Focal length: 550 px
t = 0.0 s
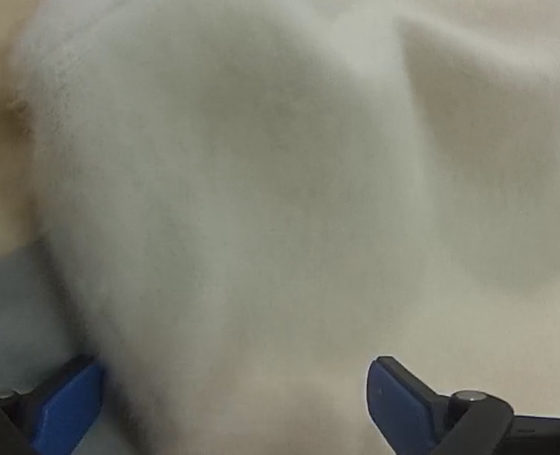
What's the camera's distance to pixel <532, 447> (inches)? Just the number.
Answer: 3.7
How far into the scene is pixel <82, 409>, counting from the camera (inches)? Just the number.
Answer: 4.7
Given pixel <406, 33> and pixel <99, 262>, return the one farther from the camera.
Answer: pixel <406, 33>
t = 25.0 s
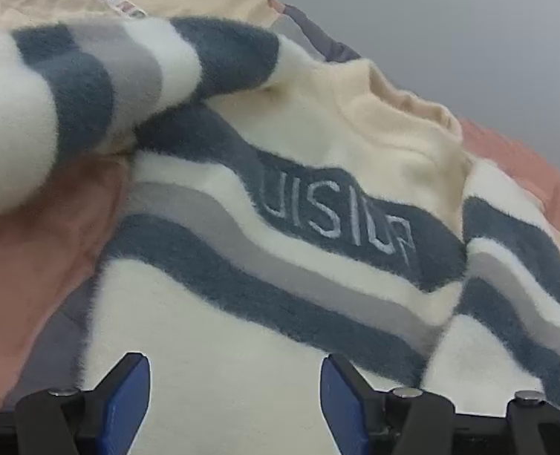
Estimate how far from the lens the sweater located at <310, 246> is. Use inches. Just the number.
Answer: 13.1
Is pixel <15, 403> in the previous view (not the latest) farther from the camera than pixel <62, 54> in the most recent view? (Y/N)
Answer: N.
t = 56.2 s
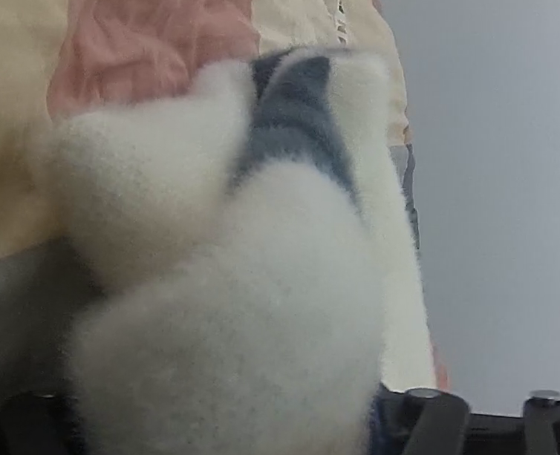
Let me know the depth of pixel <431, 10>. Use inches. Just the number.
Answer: 62.0
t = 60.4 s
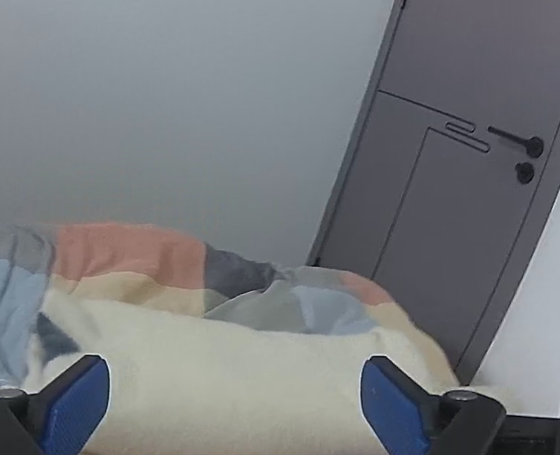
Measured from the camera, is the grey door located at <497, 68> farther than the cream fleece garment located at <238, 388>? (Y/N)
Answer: Y.
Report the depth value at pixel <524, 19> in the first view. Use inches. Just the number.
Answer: 8.9
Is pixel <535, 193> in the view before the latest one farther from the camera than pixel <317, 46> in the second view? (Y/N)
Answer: Y.
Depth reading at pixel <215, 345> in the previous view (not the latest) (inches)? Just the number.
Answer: 3.6
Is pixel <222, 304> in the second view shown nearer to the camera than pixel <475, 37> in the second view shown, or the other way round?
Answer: pixel <222, 304> in the second view shown
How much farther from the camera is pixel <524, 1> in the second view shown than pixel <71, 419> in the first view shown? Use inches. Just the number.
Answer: 56.7
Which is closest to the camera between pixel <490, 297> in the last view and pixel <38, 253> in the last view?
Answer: pixel <38, 253> in the last view
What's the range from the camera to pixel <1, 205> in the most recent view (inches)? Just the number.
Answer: 65.2
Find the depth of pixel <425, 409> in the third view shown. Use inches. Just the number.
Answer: 3.8
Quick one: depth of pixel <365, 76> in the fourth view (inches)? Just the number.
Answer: 77.0
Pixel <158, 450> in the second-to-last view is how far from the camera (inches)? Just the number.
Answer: 3.6
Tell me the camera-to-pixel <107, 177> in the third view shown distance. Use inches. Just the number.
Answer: 4.1
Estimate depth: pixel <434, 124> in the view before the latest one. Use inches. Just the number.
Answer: 64.8
